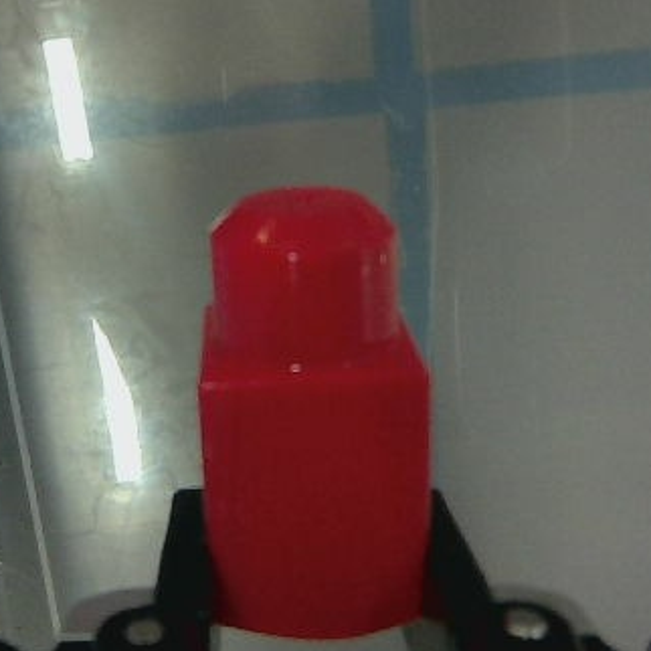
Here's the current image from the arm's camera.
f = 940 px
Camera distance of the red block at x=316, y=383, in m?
0.128
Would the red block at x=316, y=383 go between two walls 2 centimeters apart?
Nope
